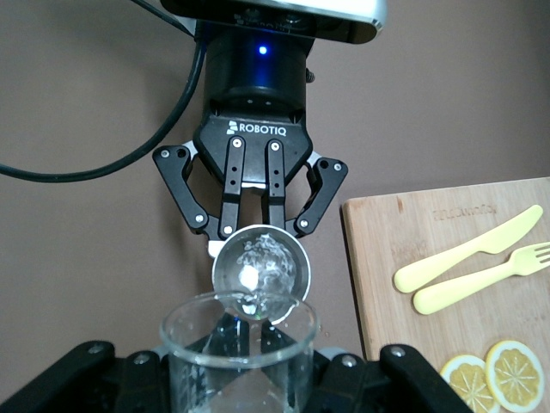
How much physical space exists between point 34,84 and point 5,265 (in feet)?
0.574

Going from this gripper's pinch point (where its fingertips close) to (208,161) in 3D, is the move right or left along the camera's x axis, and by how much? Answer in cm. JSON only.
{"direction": "left", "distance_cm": 3.2}

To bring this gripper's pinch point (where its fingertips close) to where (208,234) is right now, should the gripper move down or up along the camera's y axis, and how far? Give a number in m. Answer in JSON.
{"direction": "up", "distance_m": 0.044}

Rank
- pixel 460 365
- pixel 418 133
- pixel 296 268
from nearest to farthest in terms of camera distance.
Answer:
pixel 296 268
pixel 460 365
pixel 418 133

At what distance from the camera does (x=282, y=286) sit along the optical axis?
18.0cm

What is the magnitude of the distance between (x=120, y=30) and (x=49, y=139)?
0.444 feet

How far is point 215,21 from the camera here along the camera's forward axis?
170 millimetres

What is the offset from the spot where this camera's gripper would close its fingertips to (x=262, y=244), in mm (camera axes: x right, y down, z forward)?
(3, -40, 19)

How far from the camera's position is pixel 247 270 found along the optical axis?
180 mm

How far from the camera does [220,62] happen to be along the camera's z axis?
201 mm

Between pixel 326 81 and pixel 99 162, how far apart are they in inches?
9.70

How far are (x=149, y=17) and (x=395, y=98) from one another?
27.9cm

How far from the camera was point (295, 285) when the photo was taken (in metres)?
0.178

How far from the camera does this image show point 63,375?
0.292 ft

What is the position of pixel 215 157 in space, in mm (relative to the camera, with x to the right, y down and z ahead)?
(-38, -31, 205)

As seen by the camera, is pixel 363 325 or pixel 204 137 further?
pixel 363 325

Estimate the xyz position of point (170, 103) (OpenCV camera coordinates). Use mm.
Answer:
(-108, -105, 335)

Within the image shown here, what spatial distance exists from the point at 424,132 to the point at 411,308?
0.610 ft

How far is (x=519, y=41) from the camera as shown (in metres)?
0.397

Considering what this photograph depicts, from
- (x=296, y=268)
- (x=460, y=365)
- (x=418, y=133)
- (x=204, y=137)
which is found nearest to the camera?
(x=296, y=268)

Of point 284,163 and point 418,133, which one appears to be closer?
point 284,163

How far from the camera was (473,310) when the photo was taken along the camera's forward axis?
0.306 metres

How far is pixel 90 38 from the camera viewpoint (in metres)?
0.340

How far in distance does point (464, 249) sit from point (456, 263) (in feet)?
0.052

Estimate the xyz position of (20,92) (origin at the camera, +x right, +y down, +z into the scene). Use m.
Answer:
(-0.250, -0.112, 0.321)

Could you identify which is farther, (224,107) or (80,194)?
(80,194)

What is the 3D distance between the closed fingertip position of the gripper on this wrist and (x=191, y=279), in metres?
0.155
